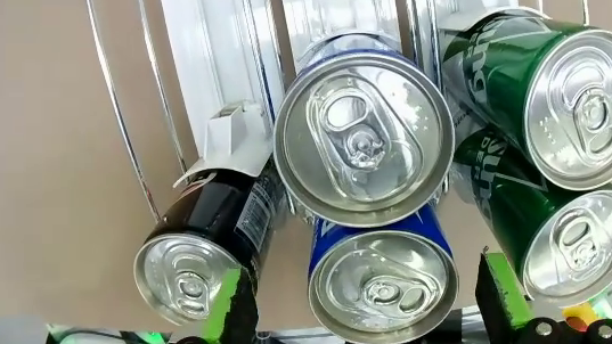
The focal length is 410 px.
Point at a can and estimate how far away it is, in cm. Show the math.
Location: (362, 141)
Edges: (333, 221), (397, 51)
Span in pixels = √((397 − 333)² + (221 − 51)²) = 182 px
Physical span ≈ 5.2 cm
Depth = focal length × physical span ÷ span in pixels = 410 × 5.2 ÷ 182 = 11.7 cm
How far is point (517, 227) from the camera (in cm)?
13.7
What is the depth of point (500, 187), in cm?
15.8
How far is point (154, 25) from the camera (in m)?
0.237
